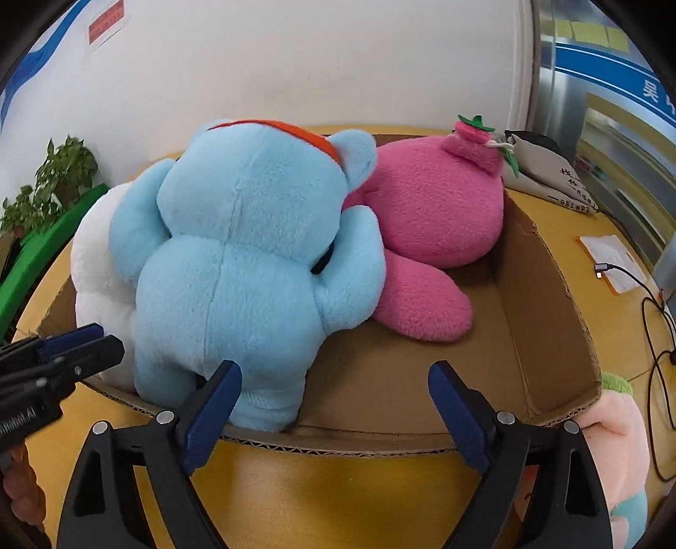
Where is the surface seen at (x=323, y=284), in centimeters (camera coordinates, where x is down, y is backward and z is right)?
(-0.3, -14.5, -0.6)

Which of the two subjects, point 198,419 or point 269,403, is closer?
point 198,419

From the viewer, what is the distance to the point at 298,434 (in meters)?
0.15

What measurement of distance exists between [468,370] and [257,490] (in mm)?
176

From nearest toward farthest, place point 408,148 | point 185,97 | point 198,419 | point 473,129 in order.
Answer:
point 198,419
point 473,129
point 408,148
point 185,97

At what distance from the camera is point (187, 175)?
11.4 centimetres

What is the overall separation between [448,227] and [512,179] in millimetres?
361

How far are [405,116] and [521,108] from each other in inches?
16.57

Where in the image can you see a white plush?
(102,270)

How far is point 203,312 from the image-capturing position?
0.370 feet

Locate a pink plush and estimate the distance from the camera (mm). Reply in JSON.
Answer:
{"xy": [431, 211], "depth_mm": 172}

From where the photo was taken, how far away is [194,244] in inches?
4.77

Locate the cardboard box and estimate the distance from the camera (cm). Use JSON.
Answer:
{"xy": [549, 304], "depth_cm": 14.0}

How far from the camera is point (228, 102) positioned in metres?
0.62

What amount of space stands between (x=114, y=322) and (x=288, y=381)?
125 mm

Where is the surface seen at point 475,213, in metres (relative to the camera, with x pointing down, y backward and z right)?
(-0.056, -0.164, 0.103)

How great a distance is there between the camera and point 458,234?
172 millimetres

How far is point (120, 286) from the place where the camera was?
0.13 meters

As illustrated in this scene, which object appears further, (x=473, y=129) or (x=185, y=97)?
(x=185, y=97)

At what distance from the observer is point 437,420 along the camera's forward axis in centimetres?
15.2

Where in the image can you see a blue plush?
(237,262)
